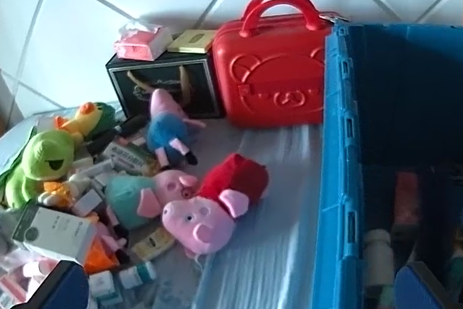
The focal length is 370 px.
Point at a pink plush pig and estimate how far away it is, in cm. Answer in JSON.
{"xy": [200, 223], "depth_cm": 59.6}
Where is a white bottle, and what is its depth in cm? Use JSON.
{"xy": [378, 256], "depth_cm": 52.5}
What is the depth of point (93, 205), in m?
0.67
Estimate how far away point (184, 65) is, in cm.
82.9
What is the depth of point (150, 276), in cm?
59.7
